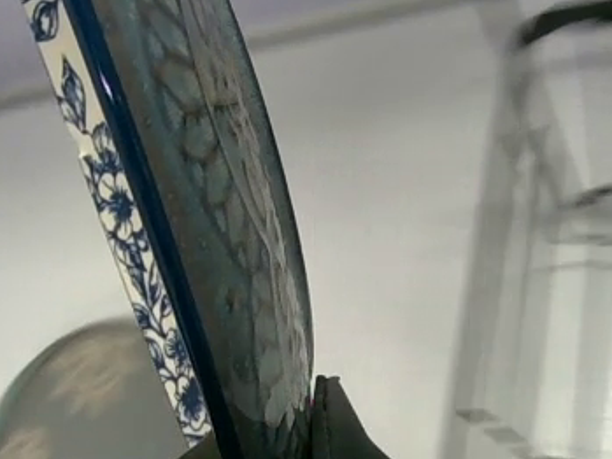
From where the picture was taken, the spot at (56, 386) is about fifty-two centimetres away.
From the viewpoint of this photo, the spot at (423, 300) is forty-six centimetres away.
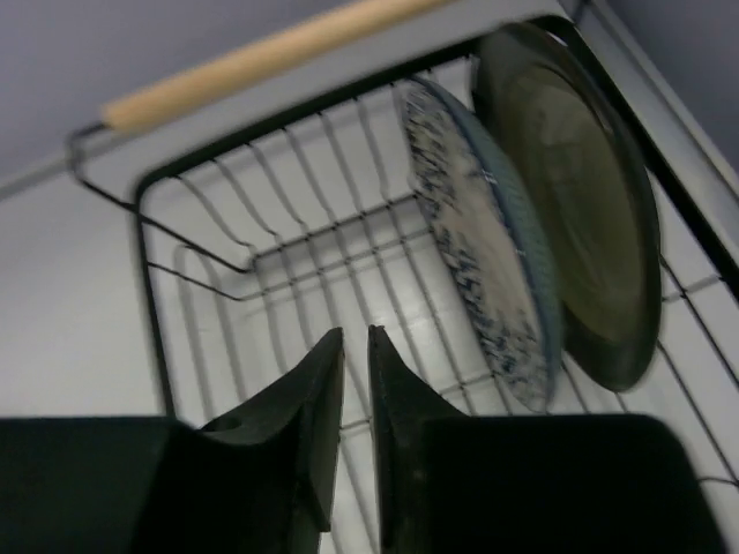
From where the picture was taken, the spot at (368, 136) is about forty-six centimetres away.
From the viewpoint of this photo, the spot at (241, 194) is forty-six centimetres away.
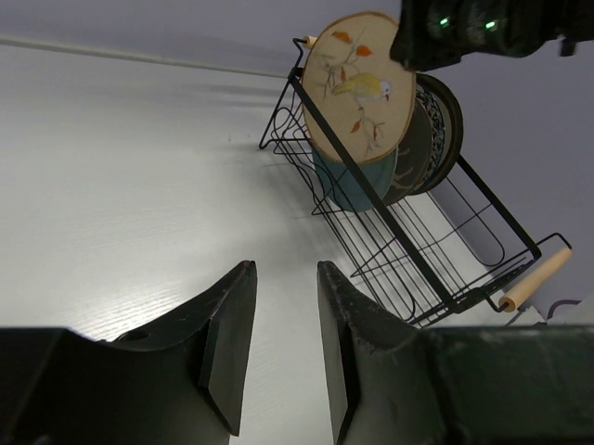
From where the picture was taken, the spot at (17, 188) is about forty centimetres away.
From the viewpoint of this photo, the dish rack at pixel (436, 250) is seventy-four centimetres away.
